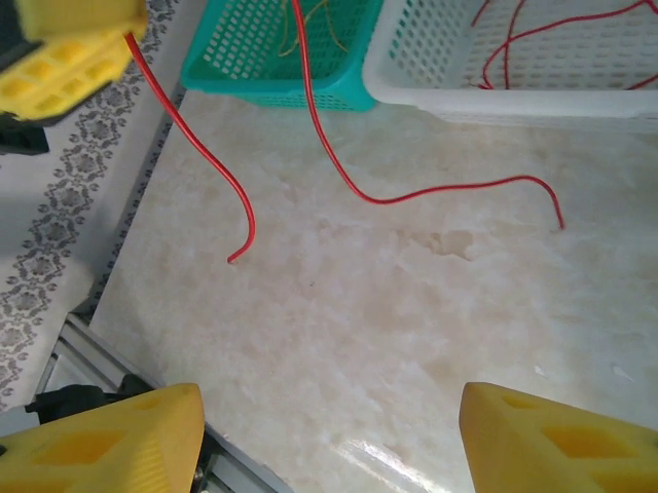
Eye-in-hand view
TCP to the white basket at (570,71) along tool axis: 31.6 centimetres
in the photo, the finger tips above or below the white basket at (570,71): Below
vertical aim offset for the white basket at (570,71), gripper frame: Up by 6.2 centimetres
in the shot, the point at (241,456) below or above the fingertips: Below
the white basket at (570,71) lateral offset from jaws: Right by 21.3 centimetres
